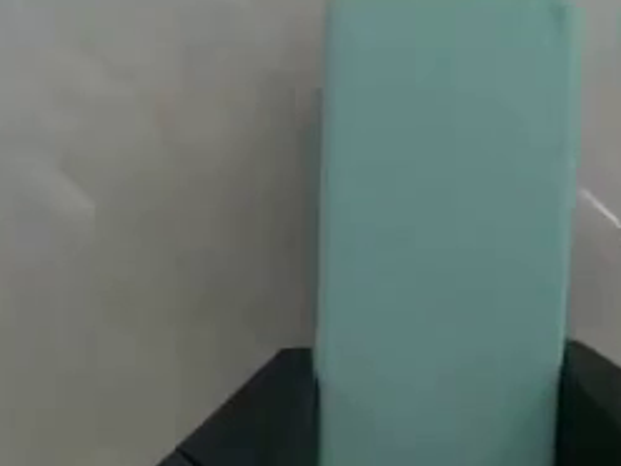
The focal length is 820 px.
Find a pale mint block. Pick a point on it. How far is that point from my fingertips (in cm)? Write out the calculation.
Where the fingertips would meet: at (450, 390), depth ≈ 10.9 cm
Pale mint block: at (451, 58), depth ≈ 9.7 cm
Forward = object depth - fingertip depth = 9.7 - 10.9 = -1.2 cm
Right of the fingertips ≈ -0.1 cm
Down from the fingertips ≈ -4.1 cm
Straight-line distance = √(forward² + right² + down²) = √((-1.2)² + (-0.1)² + (-4.1)²) = 4.3 cm
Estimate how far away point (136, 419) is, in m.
0.12
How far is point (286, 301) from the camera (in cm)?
12.3
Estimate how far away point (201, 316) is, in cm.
12.4
